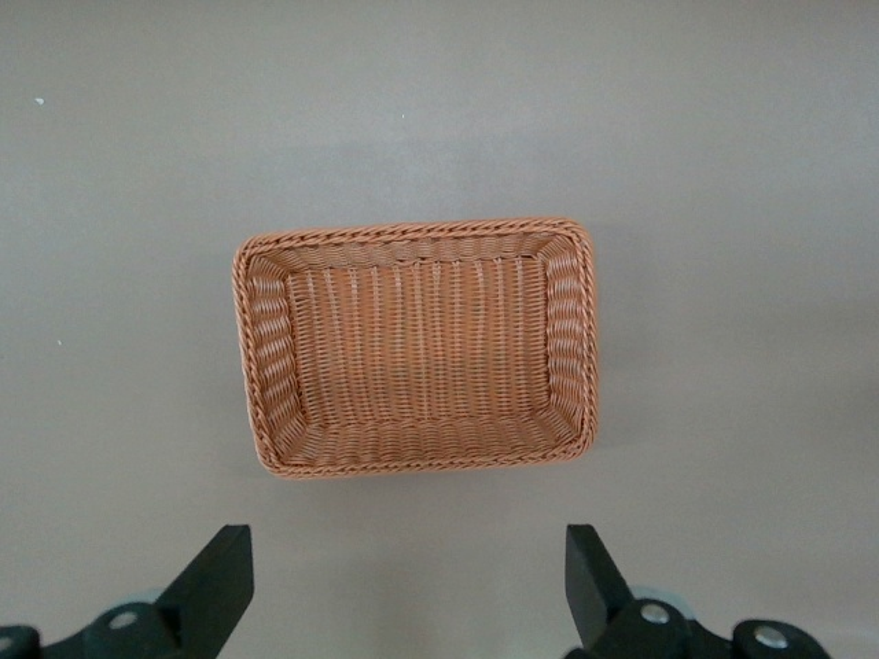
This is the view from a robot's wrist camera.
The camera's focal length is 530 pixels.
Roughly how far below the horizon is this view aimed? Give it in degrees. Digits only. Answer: 82
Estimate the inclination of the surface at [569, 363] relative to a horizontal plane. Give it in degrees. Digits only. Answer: 73
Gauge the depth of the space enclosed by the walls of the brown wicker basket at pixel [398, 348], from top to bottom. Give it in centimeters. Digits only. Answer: 6.3
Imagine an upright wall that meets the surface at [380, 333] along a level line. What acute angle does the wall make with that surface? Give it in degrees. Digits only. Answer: 89
